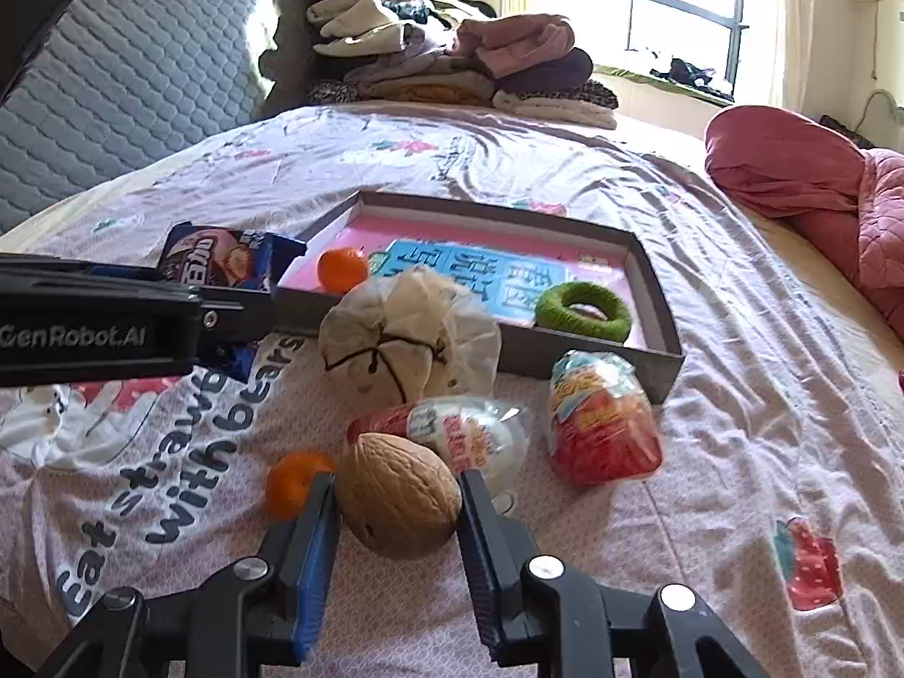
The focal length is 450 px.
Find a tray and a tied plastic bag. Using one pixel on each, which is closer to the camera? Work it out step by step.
Tray: at (657, 291), depth ≈ 30.8 cm
Tied plastic bag: at (411, 334), depth ≈ 21.8 cm
Comparison: 21.8 < 30.8
Answer: tied plastic bag
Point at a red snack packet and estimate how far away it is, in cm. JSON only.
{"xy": [599, 417], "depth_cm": 18.4}
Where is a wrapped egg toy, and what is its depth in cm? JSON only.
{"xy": [463, 432], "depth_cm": 16.9}
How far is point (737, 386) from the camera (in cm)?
25.9
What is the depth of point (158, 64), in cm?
69.7
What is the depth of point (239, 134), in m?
0.804
